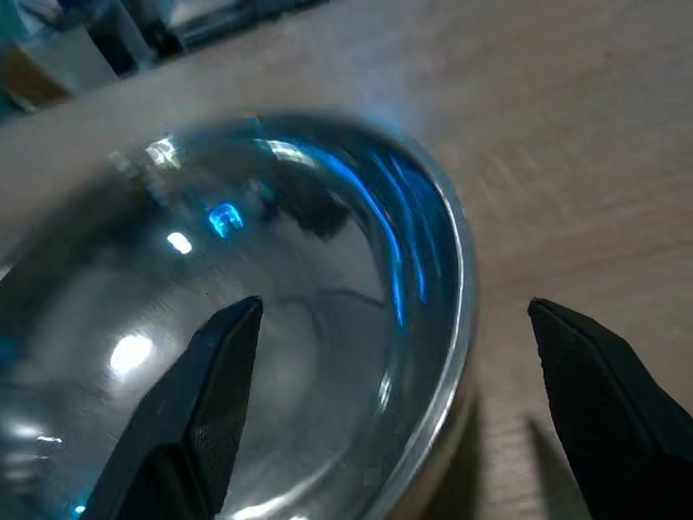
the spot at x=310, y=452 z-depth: 0.11 metres
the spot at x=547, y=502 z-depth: 0.10 metres
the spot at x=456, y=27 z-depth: 0.28 metres
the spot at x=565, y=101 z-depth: 0.20 metres
